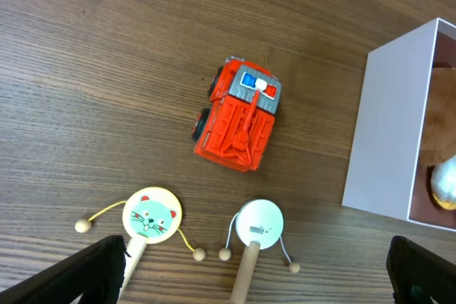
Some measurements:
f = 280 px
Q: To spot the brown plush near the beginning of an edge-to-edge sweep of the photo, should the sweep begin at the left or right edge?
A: right
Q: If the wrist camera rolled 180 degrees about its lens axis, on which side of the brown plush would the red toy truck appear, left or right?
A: right
